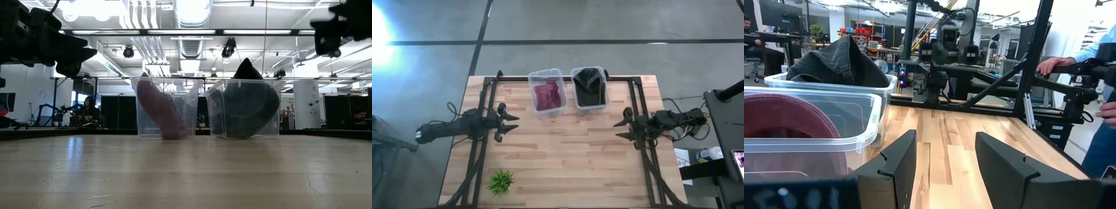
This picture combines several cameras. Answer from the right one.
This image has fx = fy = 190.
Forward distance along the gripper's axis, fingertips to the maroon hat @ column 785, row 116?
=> Approx. 96 millimetres.
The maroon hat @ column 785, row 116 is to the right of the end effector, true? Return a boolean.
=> False
